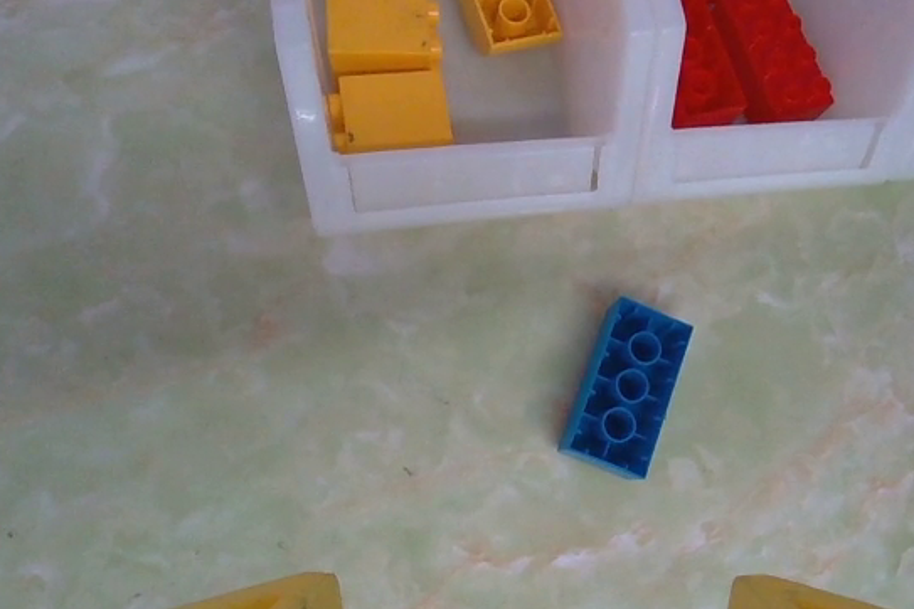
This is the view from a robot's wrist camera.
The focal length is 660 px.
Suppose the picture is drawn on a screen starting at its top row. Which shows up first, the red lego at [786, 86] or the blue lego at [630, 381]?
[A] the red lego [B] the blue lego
A
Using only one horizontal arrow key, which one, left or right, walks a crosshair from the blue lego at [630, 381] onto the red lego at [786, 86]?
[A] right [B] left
A
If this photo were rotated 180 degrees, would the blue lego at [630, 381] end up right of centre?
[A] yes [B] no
B
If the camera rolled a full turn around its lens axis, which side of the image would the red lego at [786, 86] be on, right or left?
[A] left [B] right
B
